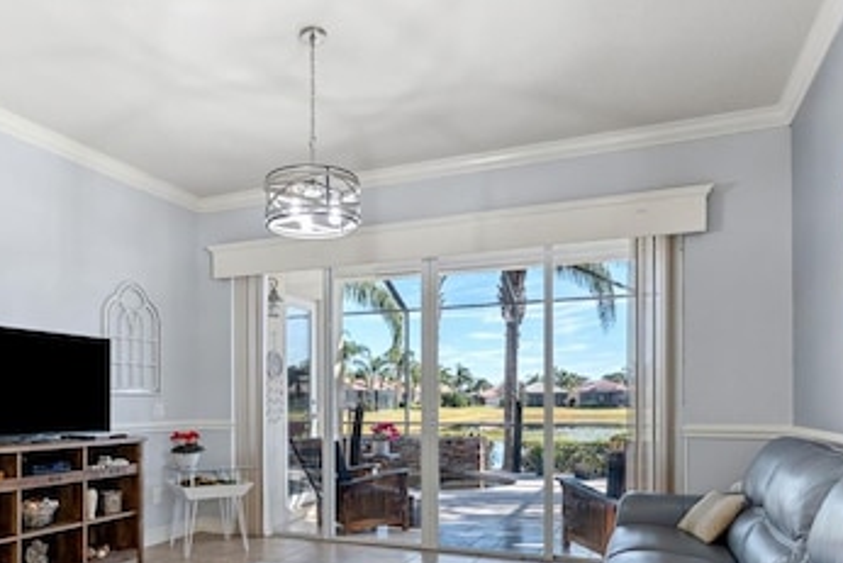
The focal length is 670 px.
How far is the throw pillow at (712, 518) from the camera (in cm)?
336.1
